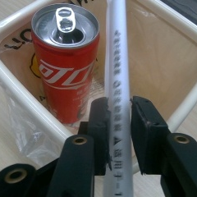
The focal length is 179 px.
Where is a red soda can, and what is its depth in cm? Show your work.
Location: (66, 70)
Opposite edges: (38, 64), (93, 64)
Span in pixels = 93 − 38 = 55 px
Physical span ≈ 4.9 cm
Depth = focal length × physical span ÷ span in pixels = 179 × 4.9 ÷ 55 = 15.9 cm
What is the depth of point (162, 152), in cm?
7.5
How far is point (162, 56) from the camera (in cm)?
20.7
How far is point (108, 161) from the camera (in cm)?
8.6
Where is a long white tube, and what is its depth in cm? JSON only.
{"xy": [118, 74], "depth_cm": 11.0}
